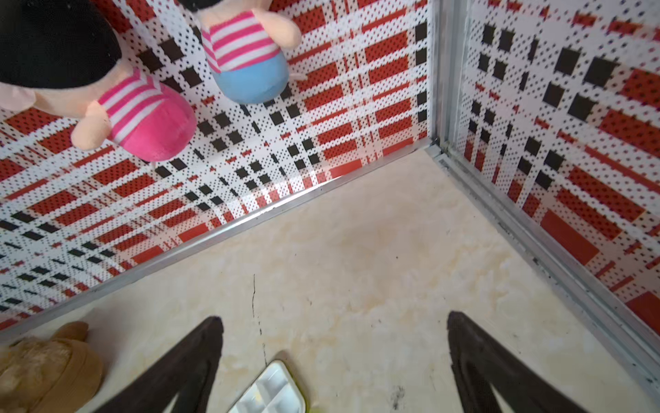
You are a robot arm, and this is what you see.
Seen from the wrist camera, the white tray located at <273, 394> is offset from the fingertips by 6.7 centimeters to the left.
The estimated depth of the white tray located at <273, 394> from the camera is 26.2 centimeters.
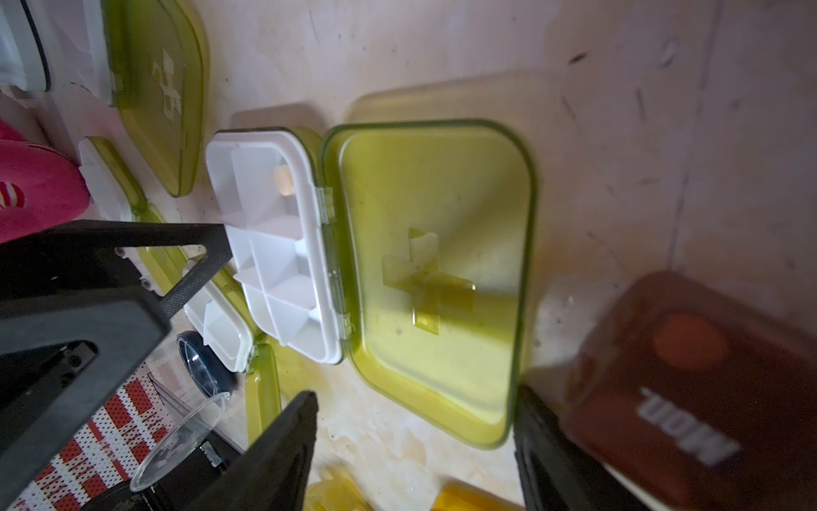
Seen from the wrist camera, the green lid located at <157, 43> is offset from the fingertips by 12.8 centimeters to the left.
The estimated depth of the green lid located at <157, 43> from the camera is 14.3 centimeters.
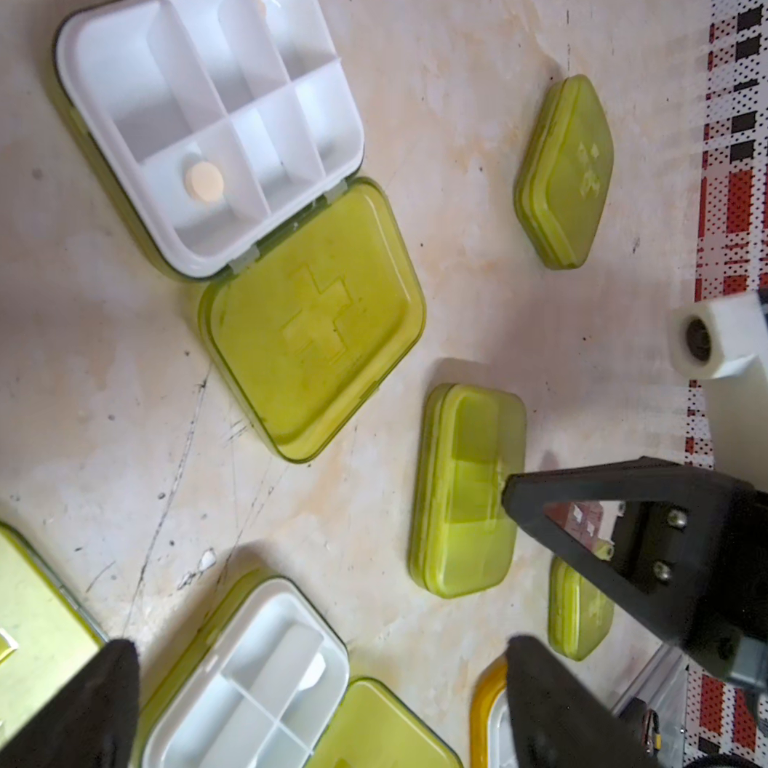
Seen from the wrist camera, the pale tablet located at <203, 177> is offset from the fingertips by 3.3 centimeters to the left.
The estimated depth of the pale tablet located at <203, 177> from the camera is 14.3 centimeters.
